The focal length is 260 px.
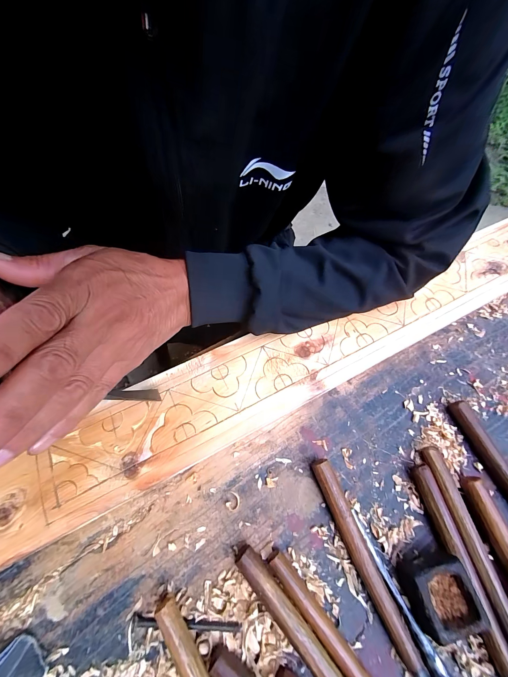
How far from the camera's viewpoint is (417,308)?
13.24 inches

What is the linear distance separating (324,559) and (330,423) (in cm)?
12.1

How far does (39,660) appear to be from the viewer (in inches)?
7.79

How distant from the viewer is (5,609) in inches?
8.45

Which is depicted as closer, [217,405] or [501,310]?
[217,405]

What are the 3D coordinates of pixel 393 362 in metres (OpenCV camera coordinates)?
(0.177, 0.030, 0.333)

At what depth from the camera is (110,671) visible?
0.202 meters

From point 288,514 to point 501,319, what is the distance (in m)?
0.393

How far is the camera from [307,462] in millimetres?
273

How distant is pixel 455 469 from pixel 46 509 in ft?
1.289

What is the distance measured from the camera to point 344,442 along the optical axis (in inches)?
11.19

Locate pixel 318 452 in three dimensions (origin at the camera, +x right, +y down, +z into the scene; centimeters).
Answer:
(6.8, 12.2, 27.8)

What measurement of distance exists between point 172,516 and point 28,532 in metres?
0.113

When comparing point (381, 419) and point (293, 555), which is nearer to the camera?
point (293, 555)

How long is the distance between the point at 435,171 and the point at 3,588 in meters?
0.482

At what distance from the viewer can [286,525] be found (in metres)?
0.248

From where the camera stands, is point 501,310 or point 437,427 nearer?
point 437,427

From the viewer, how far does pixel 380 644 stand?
0.216 m

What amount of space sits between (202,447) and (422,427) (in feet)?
0.798

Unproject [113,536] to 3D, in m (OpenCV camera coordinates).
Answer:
(-0.129, 0.181, 0.239)

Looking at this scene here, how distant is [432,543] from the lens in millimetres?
249
